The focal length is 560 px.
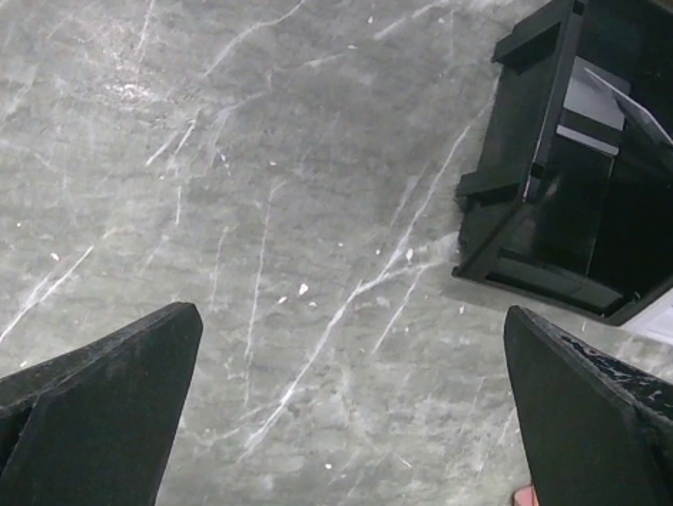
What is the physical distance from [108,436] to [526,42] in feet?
0.973

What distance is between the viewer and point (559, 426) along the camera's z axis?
10.4 centimetres

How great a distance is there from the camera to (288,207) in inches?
12.45

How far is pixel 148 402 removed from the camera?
4.66 inches

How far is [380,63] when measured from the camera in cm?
33.1

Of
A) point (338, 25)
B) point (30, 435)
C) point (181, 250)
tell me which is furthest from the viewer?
point (338, 25)

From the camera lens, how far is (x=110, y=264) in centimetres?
29.2

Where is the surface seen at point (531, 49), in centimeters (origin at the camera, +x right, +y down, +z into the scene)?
(11.1, -11.6, 31.0)

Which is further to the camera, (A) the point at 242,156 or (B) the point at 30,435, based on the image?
(A) the point at 242,156

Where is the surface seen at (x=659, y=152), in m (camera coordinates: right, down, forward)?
(0.165, -0.051, 0.275)

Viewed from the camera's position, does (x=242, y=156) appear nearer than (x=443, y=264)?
Yes

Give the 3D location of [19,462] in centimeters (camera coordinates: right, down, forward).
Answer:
(-4.2, 2.8, 7.6)

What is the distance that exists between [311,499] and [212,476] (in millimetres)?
57

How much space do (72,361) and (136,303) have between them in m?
0.202

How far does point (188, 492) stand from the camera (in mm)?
301

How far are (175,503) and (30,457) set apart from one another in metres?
0.247

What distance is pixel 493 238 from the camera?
0.288 meters

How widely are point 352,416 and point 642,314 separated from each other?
0.609 ft

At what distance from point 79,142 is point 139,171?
0.103 feet

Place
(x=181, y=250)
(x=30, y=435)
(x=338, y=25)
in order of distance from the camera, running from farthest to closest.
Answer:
(x=338, y=25)
(x=181, y=250)
(x=30, y=435)

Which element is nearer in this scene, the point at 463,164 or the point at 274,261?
the point at 274,261

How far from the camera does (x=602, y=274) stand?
35.4 cm

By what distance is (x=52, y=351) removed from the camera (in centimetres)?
28.5
